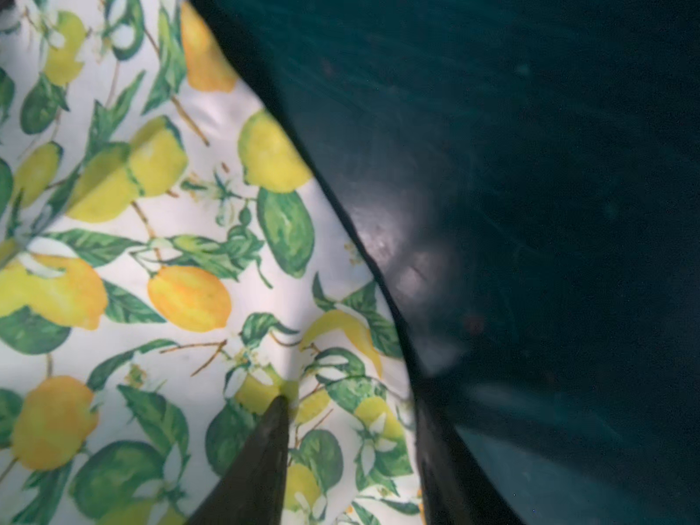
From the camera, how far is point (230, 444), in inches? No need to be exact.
3 inches
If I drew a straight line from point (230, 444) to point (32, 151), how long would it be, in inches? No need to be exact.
4 inches
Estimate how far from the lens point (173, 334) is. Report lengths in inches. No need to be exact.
3 inches
